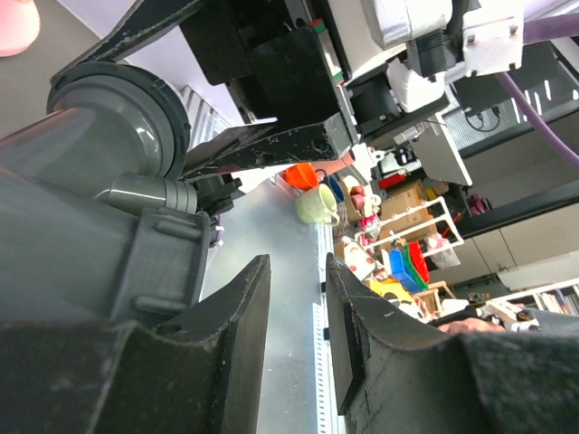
camera depth of the fitting at (x=91, y=181): 0.13 m
camera range to the surface at (x=297, y=212): 0.98 m
the surface at (x=562, y=287) distance to camera: 3.21 m
nearer of the surface at (x=279, y=185) and the surface at (x=386, y=264): The surface at (x=279, y=185)
